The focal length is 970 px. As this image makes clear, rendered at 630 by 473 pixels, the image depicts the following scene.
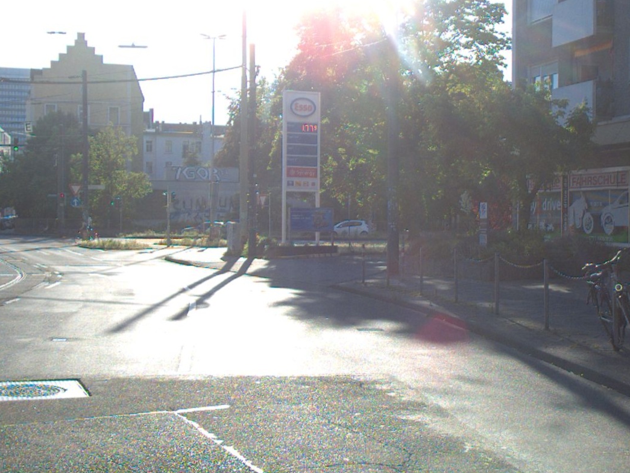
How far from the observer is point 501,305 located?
17.3m

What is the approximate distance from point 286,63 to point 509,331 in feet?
144

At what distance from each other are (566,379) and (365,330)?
4.94 meters

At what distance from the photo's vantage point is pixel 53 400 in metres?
8.44

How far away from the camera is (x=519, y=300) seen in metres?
18.4

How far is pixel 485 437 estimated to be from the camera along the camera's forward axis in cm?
708

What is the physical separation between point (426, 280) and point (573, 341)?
12611mm

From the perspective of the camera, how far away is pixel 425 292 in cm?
2060

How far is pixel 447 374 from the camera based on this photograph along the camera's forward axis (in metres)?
10.3

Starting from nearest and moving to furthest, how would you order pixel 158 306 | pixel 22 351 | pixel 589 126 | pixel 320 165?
pixel 22 351 → pixel 158 306 → pixel 589 126 → pixel 320 165

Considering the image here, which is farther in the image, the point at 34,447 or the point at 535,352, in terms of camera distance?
the point at 535,352

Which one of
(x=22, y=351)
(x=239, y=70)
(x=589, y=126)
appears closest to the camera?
(x=22, y=351)

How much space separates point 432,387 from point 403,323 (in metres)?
6.50

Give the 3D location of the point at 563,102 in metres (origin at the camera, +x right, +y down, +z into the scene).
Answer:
(8.28, -4.24, 31.85)

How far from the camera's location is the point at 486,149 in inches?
1099

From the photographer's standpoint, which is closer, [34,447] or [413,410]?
[34,447]

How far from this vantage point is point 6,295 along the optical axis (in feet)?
64.9

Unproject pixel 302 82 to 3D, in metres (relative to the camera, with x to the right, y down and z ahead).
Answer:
(-0.64, -8.07, 53.74)

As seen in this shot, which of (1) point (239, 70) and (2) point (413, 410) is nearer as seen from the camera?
(2) point (413, 410)

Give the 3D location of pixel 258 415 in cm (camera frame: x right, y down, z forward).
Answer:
(-45, 137, 795)

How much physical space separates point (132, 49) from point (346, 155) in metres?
12.1

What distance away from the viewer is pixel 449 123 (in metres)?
28.0

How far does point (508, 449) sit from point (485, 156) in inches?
856
